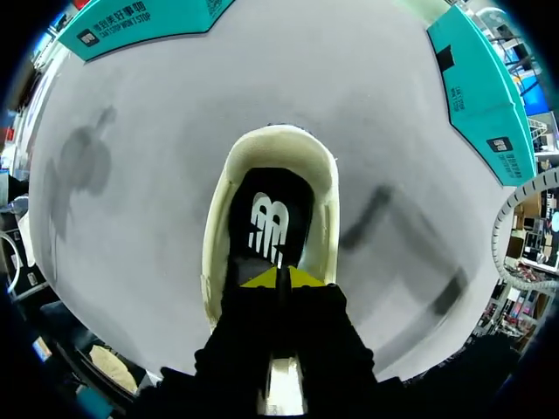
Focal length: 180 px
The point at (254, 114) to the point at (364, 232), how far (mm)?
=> approximately 172 mm
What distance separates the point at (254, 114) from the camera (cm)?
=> approximately 17.3 cm
